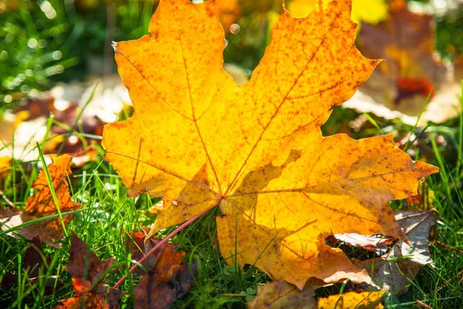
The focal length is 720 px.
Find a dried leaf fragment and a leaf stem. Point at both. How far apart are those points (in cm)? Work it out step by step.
Dried leaf fragment: pixel (404, 252), depth ≈ 36.9 cm
Leaf stem: pixel (162, 243), depth ≈ 34.6 cm
Difference in the image plane ≈ 12.1 cm
Depth difference = 36.9 − 34.6 = 2.3 cm
Total distance = √(difference in the image plane² + depth difference²) = √(12.1² + 2.3²) = 12.3 cm
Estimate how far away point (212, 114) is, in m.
0.352
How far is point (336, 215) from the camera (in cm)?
34.1
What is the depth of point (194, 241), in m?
0.380
